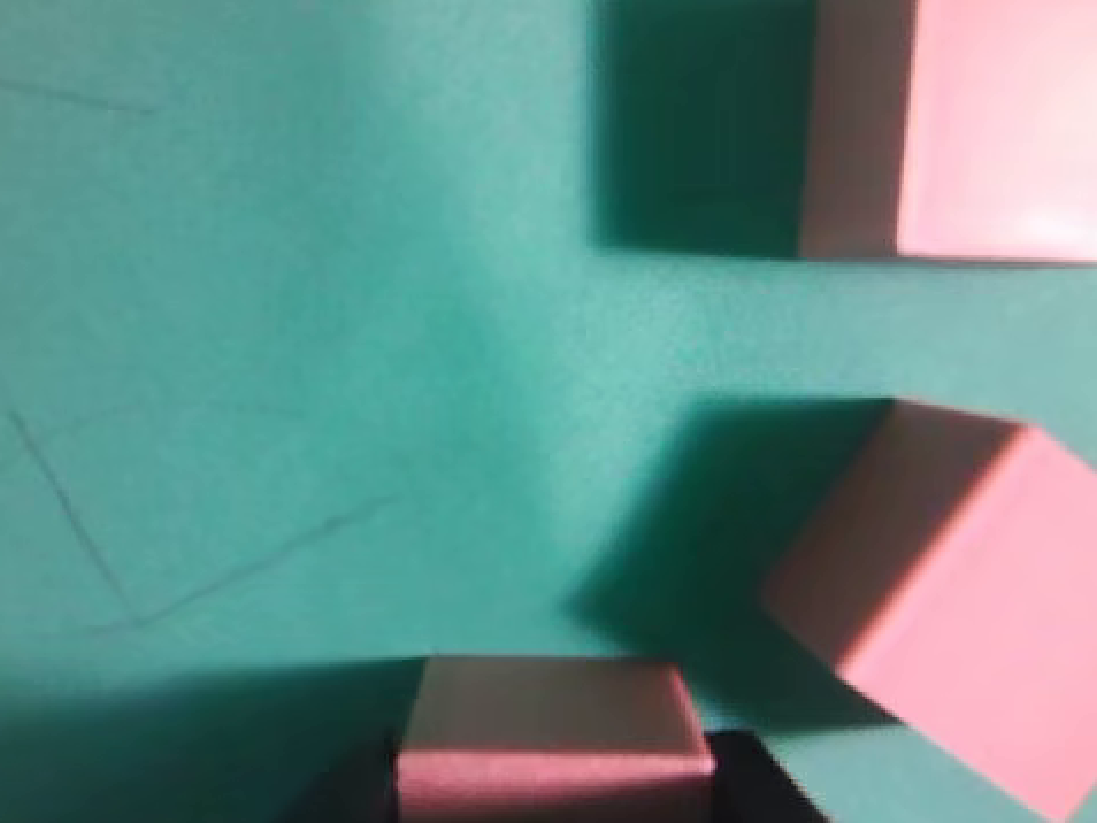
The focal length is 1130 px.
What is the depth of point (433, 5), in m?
0.122
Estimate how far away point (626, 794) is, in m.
0.104
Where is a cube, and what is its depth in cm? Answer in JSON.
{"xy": [976, 582], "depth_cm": 10.8}
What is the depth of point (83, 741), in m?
0.131
